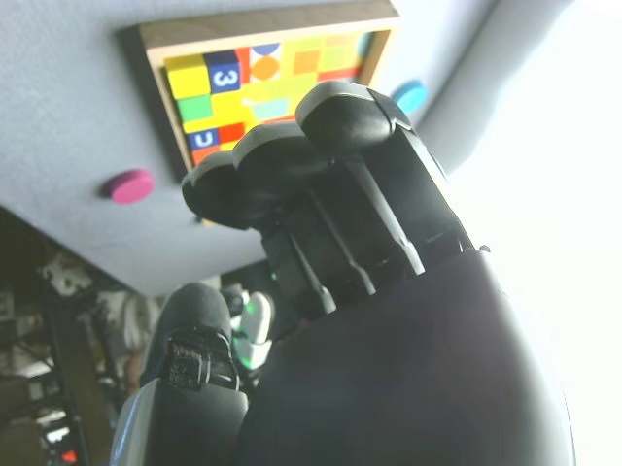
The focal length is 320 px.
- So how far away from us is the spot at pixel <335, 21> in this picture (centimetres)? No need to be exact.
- 27cm
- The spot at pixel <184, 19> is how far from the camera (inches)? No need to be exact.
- 9in
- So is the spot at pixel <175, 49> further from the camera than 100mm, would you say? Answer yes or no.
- yes
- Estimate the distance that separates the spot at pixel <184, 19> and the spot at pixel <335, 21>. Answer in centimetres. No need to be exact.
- 12cm
